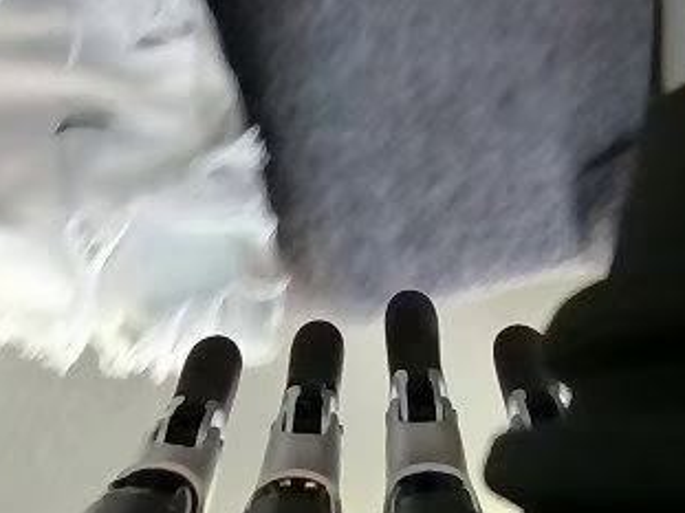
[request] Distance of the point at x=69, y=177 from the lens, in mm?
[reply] 244
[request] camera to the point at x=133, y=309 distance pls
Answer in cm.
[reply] 25.9
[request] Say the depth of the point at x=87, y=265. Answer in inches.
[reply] 9.9
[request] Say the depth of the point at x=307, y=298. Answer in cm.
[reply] 30.2
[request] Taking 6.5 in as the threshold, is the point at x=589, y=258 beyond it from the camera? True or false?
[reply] true
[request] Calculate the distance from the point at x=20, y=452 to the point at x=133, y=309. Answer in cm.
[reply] 28.2
